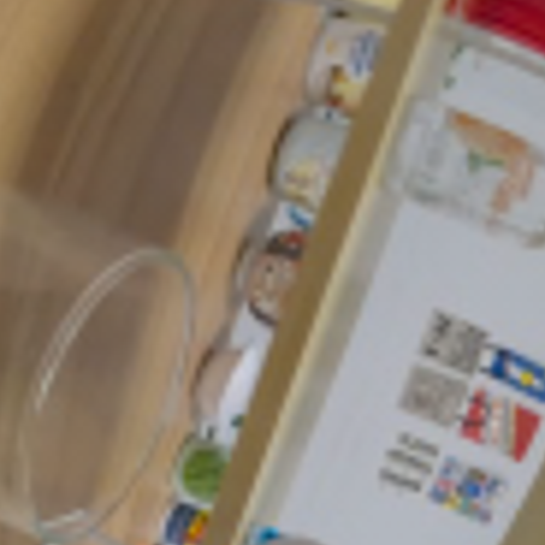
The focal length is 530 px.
The offset in depth of the surface at (530, 299) relative to the green lime at (204, 470) is 122.2 cm.
When the surface at (68, 228) and the surface at (174, 109) are compared by camera distance, the farther is the surface at (174, 109).
The distance between the lens and the surface at (245, 174) is 51.1 cm.
